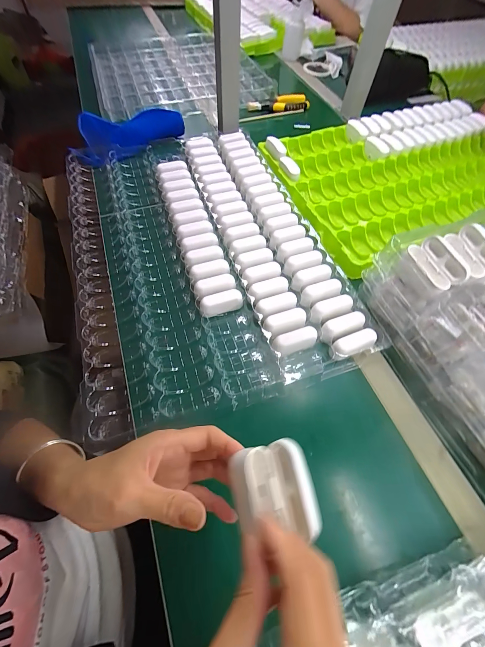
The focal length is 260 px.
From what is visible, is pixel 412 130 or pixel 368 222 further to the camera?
pixel 412 130

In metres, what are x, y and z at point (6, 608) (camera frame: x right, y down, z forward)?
(-0.170, 0.205, 0.190)

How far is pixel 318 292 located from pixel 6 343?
0.933 meters

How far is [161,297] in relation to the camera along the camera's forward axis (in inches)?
15.93

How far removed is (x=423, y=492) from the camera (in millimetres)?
306

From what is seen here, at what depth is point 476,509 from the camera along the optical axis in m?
0.289

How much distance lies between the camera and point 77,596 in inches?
10.36

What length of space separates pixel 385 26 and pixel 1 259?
1083mm

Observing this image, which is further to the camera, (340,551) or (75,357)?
(75,357)

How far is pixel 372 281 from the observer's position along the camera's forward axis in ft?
1.237

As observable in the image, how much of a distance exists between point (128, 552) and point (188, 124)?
906mm

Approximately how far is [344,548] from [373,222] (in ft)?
1.606

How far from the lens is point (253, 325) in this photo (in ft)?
1.297

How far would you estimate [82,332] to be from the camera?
0.343 metres

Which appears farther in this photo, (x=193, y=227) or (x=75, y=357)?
(x=75, y=357)

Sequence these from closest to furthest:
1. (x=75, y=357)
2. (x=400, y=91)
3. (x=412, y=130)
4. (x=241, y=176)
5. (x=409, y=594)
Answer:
1. (x=409, y=594)
2. (x=241, y=176)
3. (x=412, y=130)
4. (x=400, y=91)
5. (x=75, y=357)

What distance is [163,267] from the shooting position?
0.437 metres

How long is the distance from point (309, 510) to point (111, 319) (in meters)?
0.336

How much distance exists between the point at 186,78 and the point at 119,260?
0.659 metres

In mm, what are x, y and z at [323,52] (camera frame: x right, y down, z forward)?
(262, -876, 853)

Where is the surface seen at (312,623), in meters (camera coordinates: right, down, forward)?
(0.034, 0.144, 0.127)

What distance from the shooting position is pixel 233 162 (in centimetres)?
54.1

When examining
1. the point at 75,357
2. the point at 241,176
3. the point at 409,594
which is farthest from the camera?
the point at 75,357
